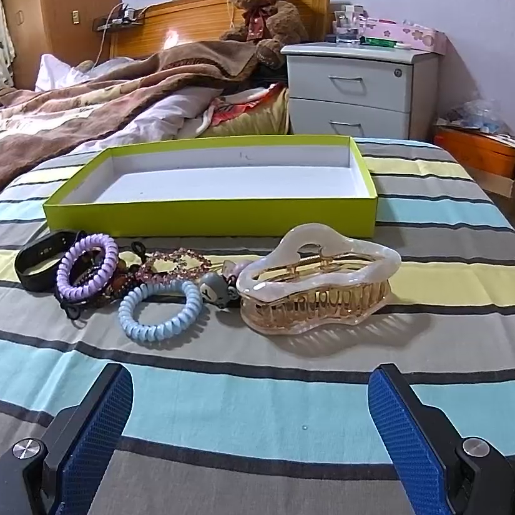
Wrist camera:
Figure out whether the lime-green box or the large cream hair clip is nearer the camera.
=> the large cream hair clip
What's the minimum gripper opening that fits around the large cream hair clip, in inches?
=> 2.2in
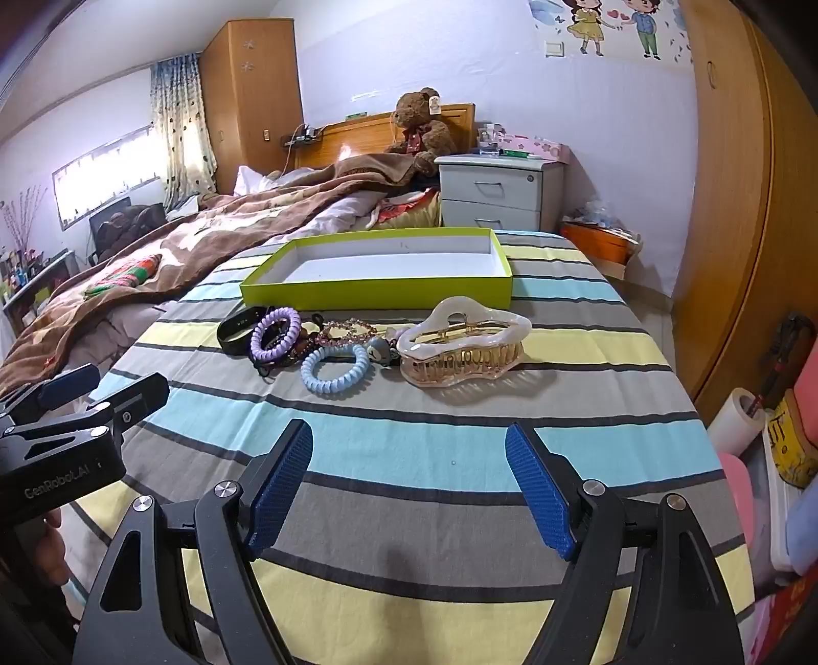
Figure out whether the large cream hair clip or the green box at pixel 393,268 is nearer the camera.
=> the large cream hair clip
